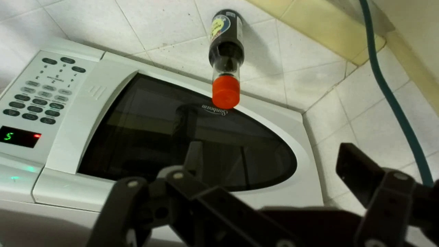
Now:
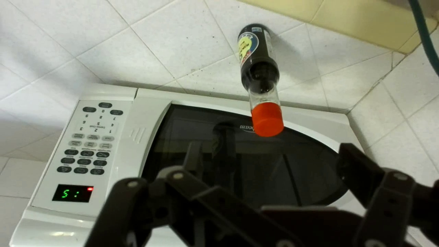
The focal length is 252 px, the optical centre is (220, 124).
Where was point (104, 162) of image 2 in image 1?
[57, 113]
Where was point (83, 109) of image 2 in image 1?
[43, 59]
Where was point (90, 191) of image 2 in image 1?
[37, 138]
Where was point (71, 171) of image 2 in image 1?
[18, 116]
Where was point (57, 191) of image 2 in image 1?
[0, 132]
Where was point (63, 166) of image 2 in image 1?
[11, 109]
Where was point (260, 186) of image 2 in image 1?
[211, 163]
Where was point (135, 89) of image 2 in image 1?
[102, 51]
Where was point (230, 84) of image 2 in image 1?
[199, 66]
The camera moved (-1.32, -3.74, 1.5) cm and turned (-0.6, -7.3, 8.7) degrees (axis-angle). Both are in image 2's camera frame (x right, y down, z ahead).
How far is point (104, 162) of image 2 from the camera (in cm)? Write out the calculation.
Match in image 1: (57, 113)
Lens distortion: small
Without the rotation = (57, 113) rotated by (0.6, 7.3, -8.7) degrees = (99, 132)
Shift in y = 132 - 162 = -30 px
Pixels from centre = 132 - 124 = 8 px
Depth = (focal length * move down - pixels from centre * move ahead) / shift = (252 * (-3.74) - 8 * 1.5) / (-30) = (-942.48 - 12) / (-30) = -954.48 / (-30) = 31.8 cm
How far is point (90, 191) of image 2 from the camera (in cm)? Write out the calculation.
Match in image 1: (37, 138)
Lens distortion: small
Without the rotation = (37, 138) rotated by (0.6, 7.3, -8.7) degrees = (86, 157)
Shift in y = 157 - 191 = -34 px
Pixels from centre = 157 - 124 = 33 px
Depth = (focal length * move down - pixels from centre * move ahead) / shift = (252 * (-3.74) - 33 * 1.5) / (-34) = (-942.48 - 49.5) / (-34) = -991.98 / (-34) = 29.2 cm
